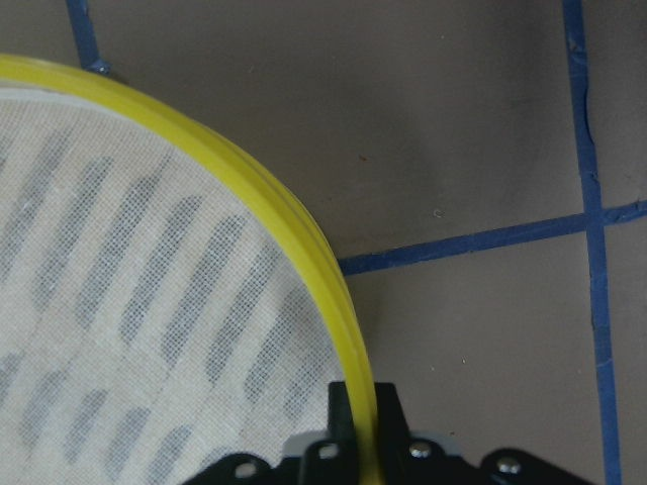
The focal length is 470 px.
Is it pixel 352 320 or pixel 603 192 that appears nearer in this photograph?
pixel 352 320

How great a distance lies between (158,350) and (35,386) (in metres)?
0.045

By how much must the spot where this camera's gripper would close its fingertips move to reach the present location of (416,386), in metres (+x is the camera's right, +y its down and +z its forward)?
(0.039, 0.024, 0.106)

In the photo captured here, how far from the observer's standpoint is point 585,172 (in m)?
0.251

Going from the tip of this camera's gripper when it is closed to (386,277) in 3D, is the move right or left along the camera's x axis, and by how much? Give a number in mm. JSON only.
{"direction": "right", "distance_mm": 21}

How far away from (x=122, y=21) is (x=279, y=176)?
106mm

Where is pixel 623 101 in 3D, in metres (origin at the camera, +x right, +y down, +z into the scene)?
(0.156, -0.074, 0.246)

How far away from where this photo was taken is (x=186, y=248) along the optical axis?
15.0 cm

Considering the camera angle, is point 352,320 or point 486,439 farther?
point 486,439

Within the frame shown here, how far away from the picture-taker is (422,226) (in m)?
0.251

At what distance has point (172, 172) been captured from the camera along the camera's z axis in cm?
14.3

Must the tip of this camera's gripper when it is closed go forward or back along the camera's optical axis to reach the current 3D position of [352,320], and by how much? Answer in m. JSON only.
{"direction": "back", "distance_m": 0.036}

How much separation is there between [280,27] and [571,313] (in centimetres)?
21.9

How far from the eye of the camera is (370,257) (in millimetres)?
253

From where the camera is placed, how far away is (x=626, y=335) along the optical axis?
26.7 centimetres

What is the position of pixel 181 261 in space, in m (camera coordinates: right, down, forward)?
(-0.046, 0.006, 0.151)

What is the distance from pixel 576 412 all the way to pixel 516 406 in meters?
0.037

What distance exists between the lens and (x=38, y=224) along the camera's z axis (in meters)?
0.150

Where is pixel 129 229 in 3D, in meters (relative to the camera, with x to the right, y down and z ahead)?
(-0.062, -0.004, 0.150)

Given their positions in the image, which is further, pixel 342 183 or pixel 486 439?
pixel 486 439

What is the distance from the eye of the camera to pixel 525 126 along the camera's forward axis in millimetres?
246

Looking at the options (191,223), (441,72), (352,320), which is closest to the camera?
(352,320)

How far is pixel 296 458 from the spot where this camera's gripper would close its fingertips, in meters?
0.047

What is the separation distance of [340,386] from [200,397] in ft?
0.154

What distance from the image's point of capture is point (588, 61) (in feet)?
0.793

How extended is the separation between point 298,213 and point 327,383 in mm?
59

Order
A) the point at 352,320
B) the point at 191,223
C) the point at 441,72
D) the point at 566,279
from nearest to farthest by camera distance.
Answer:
the point at 352,320, the point at 191,223, the point at 441,72, the point at 566,279
